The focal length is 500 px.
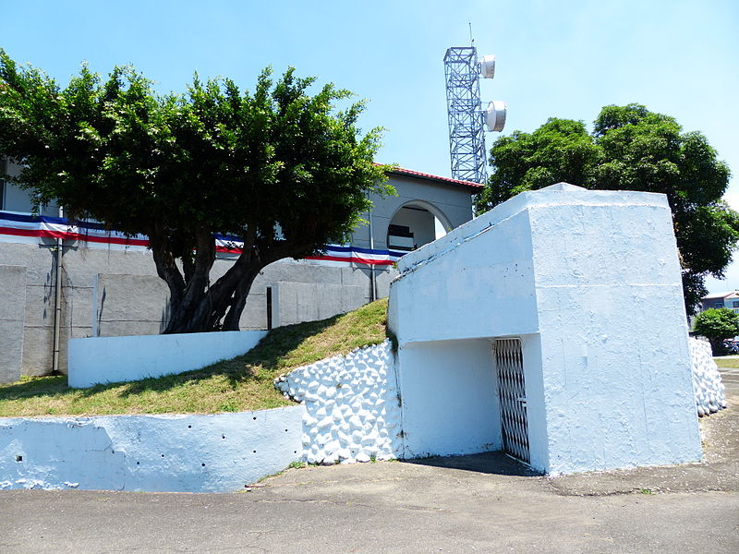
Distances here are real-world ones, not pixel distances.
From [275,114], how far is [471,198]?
12.5 meters

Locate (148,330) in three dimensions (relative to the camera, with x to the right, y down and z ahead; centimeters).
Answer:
(-541, 130, 1220)

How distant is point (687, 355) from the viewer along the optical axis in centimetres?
736

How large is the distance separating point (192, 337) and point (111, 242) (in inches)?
204

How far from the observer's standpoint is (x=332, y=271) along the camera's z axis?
627 inches

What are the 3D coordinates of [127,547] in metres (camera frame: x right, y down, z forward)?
(-2.36, 2.64, 4.87)

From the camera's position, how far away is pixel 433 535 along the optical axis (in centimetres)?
500

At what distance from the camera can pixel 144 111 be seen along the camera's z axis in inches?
354

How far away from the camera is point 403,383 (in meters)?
8.33

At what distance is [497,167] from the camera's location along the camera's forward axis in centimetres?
1920

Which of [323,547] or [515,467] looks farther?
[515,467]

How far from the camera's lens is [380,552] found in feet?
15.2

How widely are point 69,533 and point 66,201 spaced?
248 inches

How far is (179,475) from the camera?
22.8ft

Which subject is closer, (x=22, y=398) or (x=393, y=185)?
(x=22, y=398)

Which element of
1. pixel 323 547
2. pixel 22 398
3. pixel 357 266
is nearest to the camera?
pixel 323 547

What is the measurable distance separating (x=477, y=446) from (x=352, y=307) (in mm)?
7604

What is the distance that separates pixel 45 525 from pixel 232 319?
563 cm

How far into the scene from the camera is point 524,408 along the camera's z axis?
7797mm

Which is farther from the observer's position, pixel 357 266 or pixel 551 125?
pixel 551 125

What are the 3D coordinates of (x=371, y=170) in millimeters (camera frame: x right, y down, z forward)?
(50, -2297, 10727)

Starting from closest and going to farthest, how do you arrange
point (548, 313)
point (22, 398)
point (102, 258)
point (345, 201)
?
point (548, 313)
point (22, 398)
point (345, 201)
point (102, 258)

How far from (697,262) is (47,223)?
20.6 metres
